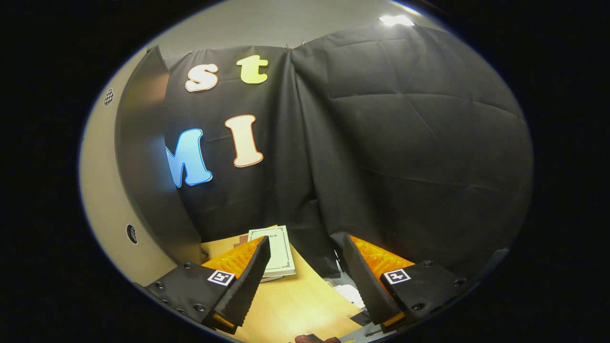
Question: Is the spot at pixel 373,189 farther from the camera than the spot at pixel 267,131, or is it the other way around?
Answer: That's the spot at pixel 267,131.

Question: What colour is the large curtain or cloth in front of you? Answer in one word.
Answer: Black

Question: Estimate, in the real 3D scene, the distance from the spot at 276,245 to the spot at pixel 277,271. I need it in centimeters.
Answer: That's roughly 13 cm.

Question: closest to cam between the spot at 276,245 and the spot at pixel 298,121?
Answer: That would be the spot at 276,245.

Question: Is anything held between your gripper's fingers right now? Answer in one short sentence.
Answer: No, your gripper's fingers are open and not holding anything.

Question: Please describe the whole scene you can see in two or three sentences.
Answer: A wide fisheye view shows a black cloth hanging behind a light wooden table, with colourful letter shapes on the cloth's left side. A pale, book-like stack with a dark border on its top sits on the table, near the two black and orange gripper fingers with square markers. A plain light wall is at the left, and a bright light shines near the top right.

